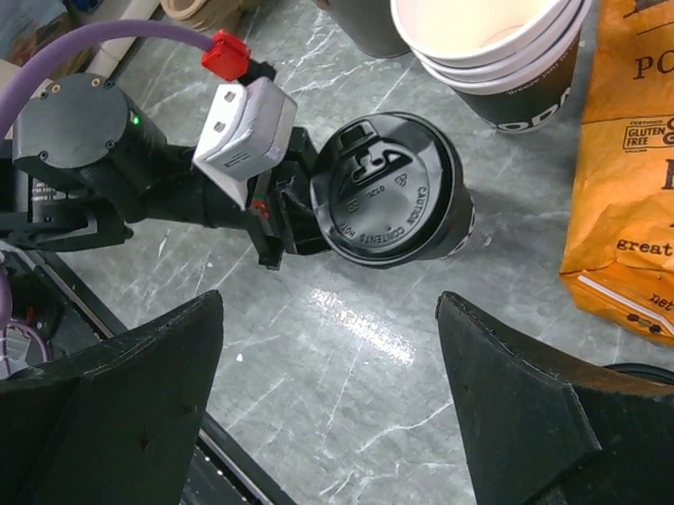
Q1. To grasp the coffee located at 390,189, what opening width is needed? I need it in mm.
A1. Roughly 78 mm.

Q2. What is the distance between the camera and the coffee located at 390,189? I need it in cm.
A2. Roughly 20.4 cm.

